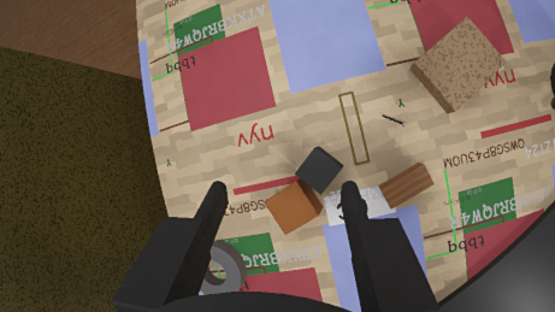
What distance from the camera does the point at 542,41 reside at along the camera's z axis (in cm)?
22.3

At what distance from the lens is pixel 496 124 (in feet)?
0.813

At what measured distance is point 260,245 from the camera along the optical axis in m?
0.322

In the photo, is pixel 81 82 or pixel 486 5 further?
pixel 81 82

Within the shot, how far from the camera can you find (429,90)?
0.864 feet

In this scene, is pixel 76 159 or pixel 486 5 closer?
pixel 486 5

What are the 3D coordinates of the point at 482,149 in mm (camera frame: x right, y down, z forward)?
(207, -6, 254)

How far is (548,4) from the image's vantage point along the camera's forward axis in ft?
0.705

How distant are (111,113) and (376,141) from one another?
2.142ft

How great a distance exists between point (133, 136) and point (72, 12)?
1.600 metres

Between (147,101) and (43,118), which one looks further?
(43,118)

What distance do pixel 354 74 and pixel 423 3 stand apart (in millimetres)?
113

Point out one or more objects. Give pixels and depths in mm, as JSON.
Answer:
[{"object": "block", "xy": [319, 169], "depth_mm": 269}, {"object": "box", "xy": [458, 65], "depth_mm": 232}, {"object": "tray", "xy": [538, 289], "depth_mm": 232}]

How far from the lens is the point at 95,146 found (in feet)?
1.979

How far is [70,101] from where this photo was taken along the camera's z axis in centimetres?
54.5

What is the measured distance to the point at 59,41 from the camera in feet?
5.225

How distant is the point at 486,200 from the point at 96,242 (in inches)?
26.92

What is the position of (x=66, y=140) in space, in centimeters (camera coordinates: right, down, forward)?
(-44.5, -3.2, 52.3)
